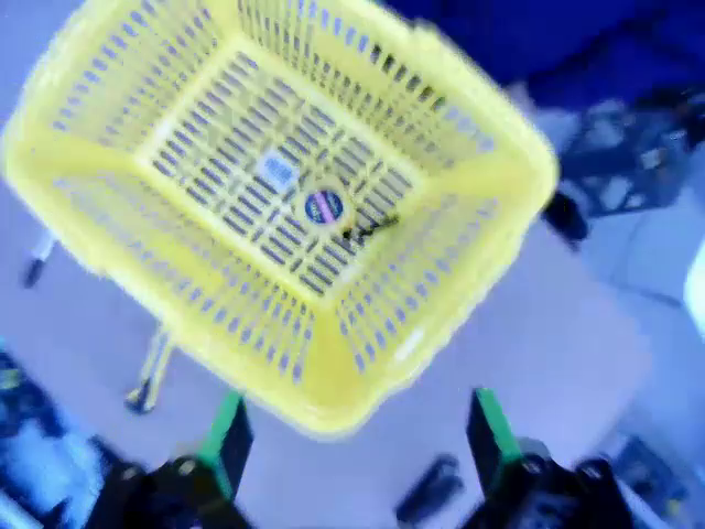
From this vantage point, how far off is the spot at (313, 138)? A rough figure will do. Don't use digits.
Sixteen inches.
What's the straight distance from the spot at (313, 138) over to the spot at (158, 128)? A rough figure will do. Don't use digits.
Seven inches.
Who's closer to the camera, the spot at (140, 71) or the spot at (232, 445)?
The spot at (232, 445).
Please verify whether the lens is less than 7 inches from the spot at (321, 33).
No.
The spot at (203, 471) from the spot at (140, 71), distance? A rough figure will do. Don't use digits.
Fourteen inches.
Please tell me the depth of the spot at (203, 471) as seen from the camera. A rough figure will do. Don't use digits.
Three inches.
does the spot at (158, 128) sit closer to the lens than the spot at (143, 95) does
No.
